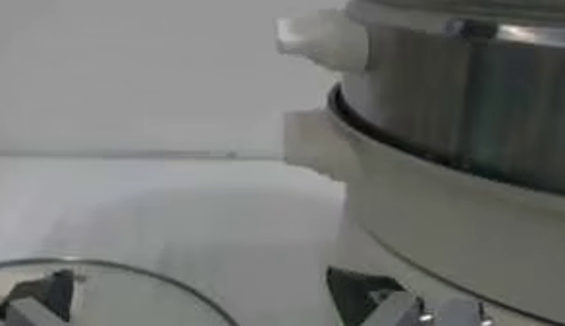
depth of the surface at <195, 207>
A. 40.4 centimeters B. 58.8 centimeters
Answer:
B
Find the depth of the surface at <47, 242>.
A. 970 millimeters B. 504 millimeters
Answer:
B
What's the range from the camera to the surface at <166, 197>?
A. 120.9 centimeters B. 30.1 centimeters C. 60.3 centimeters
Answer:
C
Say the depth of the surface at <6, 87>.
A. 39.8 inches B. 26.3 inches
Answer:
B
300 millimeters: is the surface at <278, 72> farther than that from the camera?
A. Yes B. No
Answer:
A
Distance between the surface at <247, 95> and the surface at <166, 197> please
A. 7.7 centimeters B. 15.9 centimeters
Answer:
B
